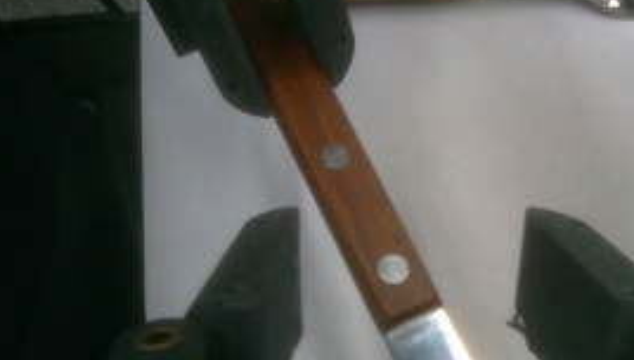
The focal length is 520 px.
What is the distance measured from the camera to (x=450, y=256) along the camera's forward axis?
0.494ft

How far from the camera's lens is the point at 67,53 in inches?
12.56

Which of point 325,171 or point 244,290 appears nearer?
point 244,290

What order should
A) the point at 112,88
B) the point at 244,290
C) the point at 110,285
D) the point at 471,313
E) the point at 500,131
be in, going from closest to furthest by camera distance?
the point at 244,290
the point at 471,313
the point at 500,131
the point at 110,285
the point at 112,88

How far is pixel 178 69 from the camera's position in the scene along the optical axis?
181mm

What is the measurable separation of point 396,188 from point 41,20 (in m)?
0.29

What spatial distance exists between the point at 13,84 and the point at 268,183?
0.480ft

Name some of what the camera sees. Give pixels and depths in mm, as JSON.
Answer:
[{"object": "knife", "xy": [360, 211], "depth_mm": 102}]

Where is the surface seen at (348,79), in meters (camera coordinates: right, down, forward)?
(0.011, -0.034, 0.175)

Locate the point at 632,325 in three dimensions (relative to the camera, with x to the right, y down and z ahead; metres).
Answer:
(0.041, 0.019, 0.063)

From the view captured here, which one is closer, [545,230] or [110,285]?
[545,230]

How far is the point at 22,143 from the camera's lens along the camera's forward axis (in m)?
0.22

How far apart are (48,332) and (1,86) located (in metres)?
0.12

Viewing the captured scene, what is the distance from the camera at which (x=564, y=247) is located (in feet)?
0.26

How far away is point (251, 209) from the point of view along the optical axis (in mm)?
161

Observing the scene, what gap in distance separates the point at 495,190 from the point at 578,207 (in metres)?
0.03

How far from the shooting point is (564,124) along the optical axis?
0.538 ft

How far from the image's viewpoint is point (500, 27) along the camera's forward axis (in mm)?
179
